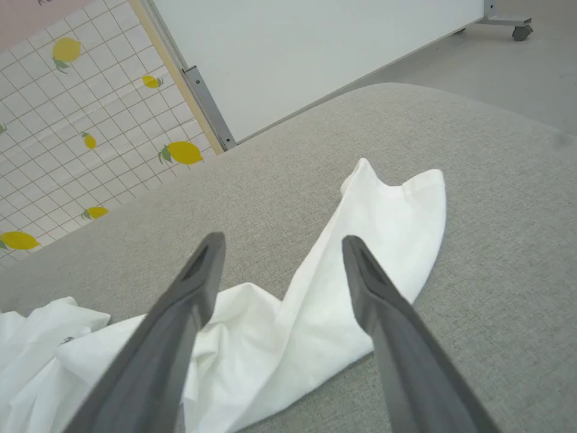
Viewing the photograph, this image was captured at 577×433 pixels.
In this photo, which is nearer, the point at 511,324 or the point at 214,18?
the point at 511,324

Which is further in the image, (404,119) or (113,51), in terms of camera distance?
(113,51)

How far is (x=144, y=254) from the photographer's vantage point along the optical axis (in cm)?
30.2

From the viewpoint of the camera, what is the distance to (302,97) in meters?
1.103

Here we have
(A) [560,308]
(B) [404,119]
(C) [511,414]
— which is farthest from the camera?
(B) [404,119]

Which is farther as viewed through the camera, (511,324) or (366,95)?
(366,95)

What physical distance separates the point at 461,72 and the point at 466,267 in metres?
1.172

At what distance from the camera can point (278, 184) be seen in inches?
12.65

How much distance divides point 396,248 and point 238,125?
0.977 metres

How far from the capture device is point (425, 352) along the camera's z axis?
6.6 centimetres

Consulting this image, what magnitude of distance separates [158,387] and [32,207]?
1.048m

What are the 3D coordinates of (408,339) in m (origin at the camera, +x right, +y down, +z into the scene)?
(0.028, 0.028, 0.069)

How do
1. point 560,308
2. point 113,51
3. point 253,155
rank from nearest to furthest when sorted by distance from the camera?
point 560,308, point 253,155, point 113,51

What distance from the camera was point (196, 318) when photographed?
8.0 cm

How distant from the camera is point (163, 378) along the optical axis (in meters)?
0.063

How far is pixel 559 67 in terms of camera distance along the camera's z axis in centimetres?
91.4

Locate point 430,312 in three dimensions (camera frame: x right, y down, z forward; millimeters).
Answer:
(88, 60, 186)

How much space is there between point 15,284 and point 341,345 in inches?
16.06

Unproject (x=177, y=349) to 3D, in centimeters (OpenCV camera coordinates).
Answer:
(-2.7, 3.2, 6.9)

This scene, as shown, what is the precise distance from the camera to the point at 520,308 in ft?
0.580

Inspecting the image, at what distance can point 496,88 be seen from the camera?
0.951 metres

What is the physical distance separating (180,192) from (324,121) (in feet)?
0.703
